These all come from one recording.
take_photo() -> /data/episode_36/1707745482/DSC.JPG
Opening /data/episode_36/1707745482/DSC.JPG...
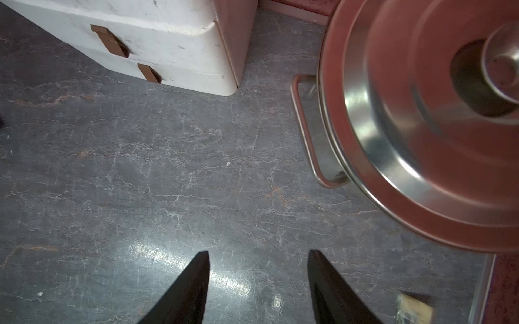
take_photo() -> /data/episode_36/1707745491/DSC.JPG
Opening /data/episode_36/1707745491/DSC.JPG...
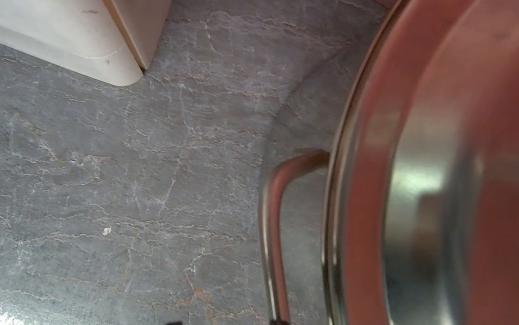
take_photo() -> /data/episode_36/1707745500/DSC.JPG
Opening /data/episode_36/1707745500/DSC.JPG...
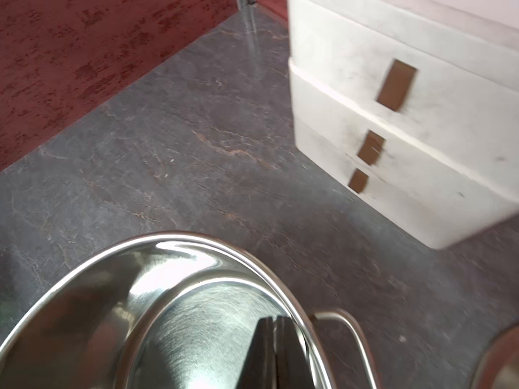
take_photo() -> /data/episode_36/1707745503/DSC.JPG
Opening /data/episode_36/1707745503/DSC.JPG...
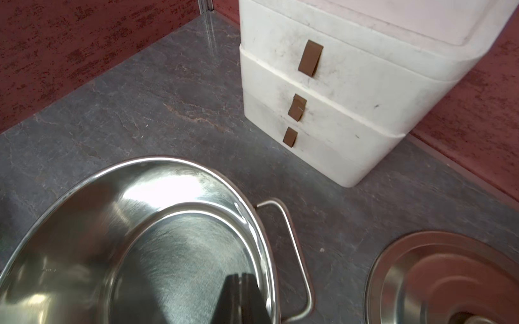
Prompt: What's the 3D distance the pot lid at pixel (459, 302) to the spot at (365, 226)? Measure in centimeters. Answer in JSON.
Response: {"result_cm": 13.8}

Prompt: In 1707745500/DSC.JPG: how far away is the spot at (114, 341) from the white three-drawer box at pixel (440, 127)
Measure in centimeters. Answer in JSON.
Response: {"result_cm": 39.8}

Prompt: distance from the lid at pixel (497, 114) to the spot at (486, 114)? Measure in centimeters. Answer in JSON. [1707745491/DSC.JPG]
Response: {"result_cm": 0.4}

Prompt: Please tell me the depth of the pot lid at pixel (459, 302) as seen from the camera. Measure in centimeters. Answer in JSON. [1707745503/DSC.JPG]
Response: {"result_cm": 32.5}

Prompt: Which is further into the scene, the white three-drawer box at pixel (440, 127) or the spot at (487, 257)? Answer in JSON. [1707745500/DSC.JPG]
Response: {"result": "spot at (487, 257)"}

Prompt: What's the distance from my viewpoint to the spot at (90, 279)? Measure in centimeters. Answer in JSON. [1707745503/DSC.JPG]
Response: {"result_cm": 28.2}

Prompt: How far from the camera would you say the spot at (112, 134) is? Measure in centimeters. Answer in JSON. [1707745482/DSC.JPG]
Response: {"result_cm": 33.9}

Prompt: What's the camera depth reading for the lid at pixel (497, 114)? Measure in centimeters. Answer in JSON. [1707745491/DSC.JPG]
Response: {"result_cm": 11.5}

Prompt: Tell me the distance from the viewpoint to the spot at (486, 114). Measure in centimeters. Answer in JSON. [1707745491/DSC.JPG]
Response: {"result_cm": 11.5}

